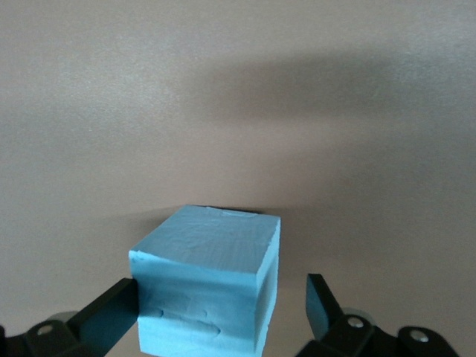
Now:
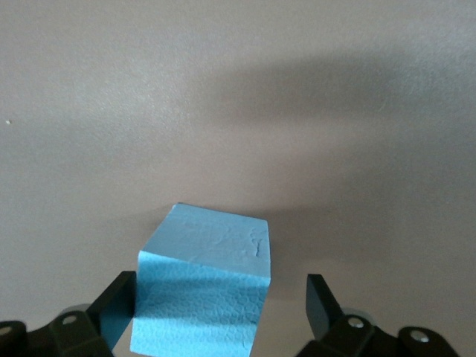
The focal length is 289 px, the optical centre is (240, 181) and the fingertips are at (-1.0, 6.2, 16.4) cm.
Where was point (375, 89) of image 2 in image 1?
[370, 88]
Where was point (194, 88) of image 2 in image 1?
[189, 83]
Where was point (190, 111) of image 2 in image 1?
[185, 107]
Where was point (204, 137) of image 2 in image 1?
[202, 134]
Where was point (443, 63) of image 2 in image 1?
[437, 53]
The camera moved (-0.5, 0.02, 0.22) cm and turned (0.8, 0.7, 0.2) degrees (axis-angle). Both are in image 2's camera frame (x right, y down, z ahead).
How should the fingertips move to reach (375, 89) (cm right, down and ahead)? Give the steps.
Match in image 1: (370, 88)
Lens distortion: small, but the shift is too small to rely on once the turn is undone
Estimated depth ≈ 15.3 cm
Right of the camera = (x - centre x) × depth / focal length = (375 - 240) × 15.3 / 289 = 7.1 cm
Down from the camera = (y - centre y) × depth / focal length = (89 - 181) × 15.3 / 289 = -4.9 cm
From the fingertips = (right, down, depth) - fingertips = (7.1, -4.9, 15.3) - (-1.0, 6.2, 16.4) = (8.1, -11.1, -1.1) cm
Would closing now pinch that exact spot? no
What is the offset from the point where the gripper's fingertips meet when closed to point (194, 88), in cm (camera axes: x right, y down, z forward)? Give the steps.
Match in image 1: (189, 83)
Lens distortion: small
Without the rotation = (189, 83) rotated by (-0.8, -0.7, -0.2) degrees = (185, 87)
Parallax in x = 185 - 194 = -9 px, too small to triangulate
Estimated depth ≈ 15.8 cm
Right of the camera = (x - centre x) × depth / focal length = (194 - 240) × 15.8 / 289 = -2.5 cm
Down from the camera = (y - centre y) × depth / focal length = (88 - 181) × 15.8 / 289 = -5.1 cm
From the fingertips = (right, down, depth) - fingertips = (-2.5, -5.1, 15.8) - (-1.0, 6.2, 16.4) = (-1.5, -11.3, -0.6) cm
Would closing now pinch that exact spot? no
